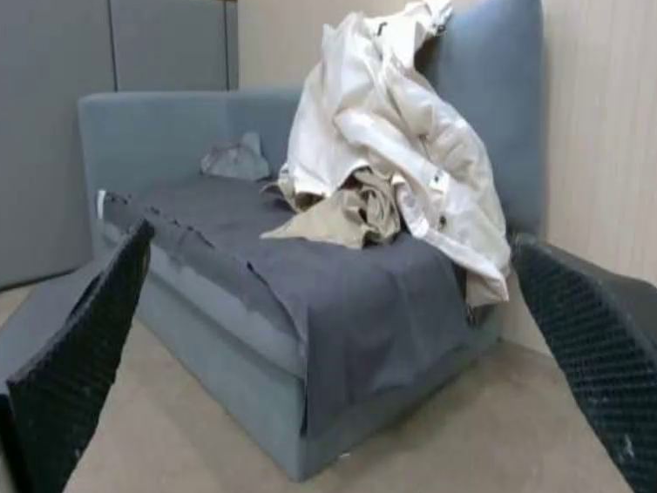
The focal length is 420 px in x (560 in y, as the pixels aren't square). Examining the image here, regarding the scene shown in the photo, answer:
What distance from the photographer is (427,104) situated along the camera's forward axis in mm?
1008

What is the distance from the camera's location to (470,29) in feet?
3.468

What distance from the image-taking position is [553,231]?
1101mm

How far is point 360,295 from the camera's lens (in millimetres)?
745

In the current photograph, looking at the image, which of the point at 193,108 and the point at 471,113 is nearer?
the point at 471,113

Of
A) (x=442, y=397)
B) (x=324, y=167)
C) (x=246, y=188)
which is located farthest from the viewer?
(x=246, y=188)

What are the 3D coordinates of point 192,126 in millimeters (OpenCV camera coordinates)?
(-557, -365, 1703)

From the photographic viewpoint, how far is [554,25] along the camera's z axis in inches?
41.17

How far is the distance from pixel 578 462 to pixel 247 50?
1693mm

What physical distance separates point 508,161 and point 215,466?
83.0 centimetres

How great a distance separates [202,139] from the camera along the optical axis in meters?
1.735

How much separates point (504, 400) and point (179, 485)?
71.7cm

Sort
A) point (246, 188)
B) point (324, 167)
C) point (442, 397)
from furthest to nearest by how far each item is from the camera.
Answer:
point (246, 188) > point (324, 167) > point (442, 397)

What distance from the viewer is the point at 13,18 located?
1415 millimetres

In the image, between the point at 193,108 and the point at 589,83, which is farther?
the point at 193,108

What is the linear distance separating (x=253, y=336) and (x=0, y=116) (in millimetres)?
1310

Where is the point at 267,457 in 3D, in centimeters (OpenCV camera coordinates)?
(-12.0, 30.8, 81.4)

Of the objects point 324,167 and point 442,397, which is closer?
point 442,397

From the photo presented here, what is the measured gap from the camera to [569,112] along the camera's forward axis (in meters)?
1.045

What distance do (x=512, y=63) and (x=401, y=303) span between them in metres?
0.537

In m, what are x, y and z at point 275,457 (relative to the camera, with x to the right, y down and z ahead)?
(-0.100, 0.299, 0.791)

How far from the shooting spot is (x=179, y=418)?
90.9cm

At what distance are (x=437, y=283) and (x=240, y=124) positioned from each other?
3.721 feet
